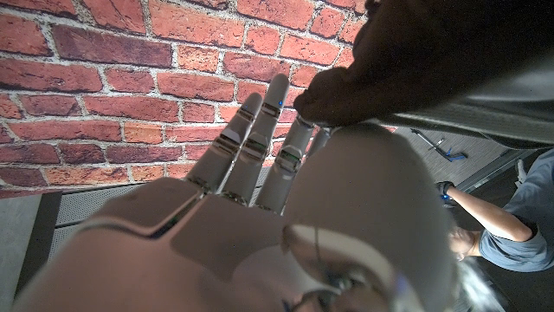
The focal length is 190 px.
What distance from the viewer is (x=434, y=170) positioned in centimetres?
163.6

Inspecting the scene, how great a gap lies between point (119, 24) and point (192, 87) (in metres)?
0.164

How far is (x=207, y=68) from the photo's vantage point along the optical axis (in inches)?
18.63

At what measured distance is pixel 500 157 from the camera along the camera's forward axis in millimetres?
1370

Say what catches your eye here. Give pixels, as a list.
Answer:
- dark fabric (433, 61)

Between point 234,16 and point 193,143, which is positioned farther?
point 193,143

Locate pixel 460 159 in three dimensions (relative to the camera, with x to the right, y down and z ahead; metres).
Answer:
(1.411, -0.030, 1.503)

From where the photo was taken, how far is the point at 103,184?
0.580 meters

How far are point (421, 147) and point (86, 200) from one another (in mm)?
2449

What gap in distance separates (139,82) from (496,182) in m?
2.140

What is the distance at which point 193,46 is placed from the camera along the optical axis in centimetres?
42.9

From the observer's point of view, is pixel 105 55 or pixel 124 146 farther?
pixel 124 146

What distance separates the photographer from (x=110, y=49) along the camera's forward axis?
0.383 m

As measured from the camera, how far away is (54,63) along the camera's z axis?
369 mm

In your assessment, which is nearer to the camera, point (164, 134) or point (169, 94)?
point (169, 94)

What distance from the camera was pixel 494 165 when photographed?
4.585 ft

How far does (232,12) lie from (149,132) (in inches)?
14.16

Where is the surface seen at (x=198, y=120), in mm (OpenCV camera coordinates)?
(-235, -114, 553)
